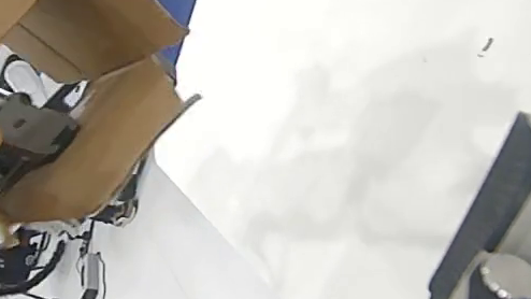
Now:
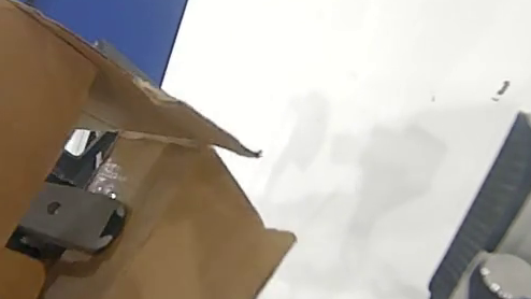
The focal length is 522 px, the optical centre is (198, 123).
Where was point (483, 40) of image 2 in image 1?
[470, 2]
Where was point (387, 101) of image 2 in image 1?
[383, 66]
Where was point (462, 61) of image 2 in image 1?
[451, 24]
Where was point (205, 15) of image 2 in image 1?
out of view
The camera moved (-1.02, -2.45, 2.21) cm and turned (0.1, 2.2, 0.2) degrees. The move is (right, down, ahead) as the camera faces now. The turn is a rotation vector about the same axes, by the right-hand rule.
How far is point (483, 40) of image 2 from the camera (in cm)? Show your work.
Match in image 1: (470, 2)
Lens distortion: small
Corrected for the turn = (470, 2) rotated by (-0.1, -2.2, -0.2) degrees = (444, 4)
Parallax in x = 444 - 483 = -39 px
Pixels from centre = 444 - 198 = 246 px
Depth = (focal length * move right - pixels from centre * move ahead) / parallax = (522 * (-1.02) - 246 * 2.21) / (-39) = (-532.44 - 543.66) / (-39) = -1076.1 / (-39) = 27.6 cm
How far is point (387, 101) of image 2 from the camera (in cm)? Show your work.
Match in image 1: (383, 66)
Lens distortion: small
Corrected for the turn = (383, 66) rotated by (-0.1, -2.2, -0.2) degrees = (361, 67)
Parallax in y = 67 - 101 = -34 px
Pixels from centre = 67 - 123 = -56 px
Depth = (focal length * move down - pixels from centre * move ahead) / parallax = (522 * (-2.45) - (-56) * 2.21) / (-34) = (-1278.9 - (-123.76)) / (-34) = -1155.14 / (-34) = 34.0 cm
